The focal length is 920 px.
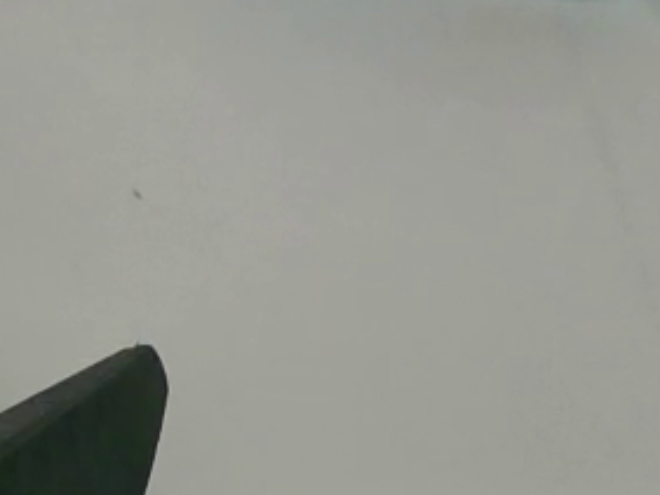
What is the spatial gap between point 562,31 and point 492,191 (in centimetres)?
16.7

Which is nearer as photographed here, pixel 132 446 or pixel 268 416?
pixel 132 446

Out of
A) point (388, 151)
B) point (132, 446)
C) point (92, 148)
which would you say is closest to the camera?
point (132, 446)

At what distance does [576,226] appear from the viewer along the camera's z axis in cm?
54.8

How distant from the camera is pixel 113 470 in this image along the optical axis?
13.2 cm

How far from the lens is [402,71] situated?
0.57 m

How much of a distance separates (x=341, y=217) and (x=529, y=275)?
0.371 feet

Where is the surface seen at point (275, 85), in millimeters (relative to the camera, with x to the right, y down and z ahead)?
(-29, -92, 534)

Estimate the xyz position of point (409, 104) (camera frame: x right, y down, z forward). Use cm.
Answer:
(4.9, -8.6, 55.8)

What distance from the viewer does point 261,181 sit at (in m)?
0.50

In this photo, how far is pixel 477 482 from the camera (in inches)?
17.50

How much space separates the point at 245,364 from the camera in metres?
0.44

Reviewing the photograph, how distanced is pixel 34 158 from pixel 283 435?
181 millimetres

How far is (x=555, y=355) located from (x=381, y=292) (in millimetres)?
103

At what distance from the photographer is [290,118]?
1.724 ft

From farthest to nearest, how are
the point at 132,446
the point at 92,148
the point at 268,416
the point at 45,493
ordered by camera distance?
the point at 92,148
the point at 268,416
the point at 132,446
the point at 45,493

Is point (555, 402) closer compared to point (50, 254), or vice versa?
point (50, 254)

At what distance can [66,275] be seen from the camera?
44.0 cm

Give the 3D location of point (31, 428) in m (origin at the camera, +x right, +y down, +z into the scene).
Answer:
(-0.034, 0.021, 0.109)

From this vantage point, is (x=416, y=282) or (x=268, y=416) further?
(x=416, y=282)

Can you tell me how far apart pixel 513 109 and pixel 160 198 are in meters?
0.24

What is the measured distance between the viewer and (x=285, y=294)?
466 mm

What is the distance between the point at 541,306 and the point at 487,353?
0.05 m
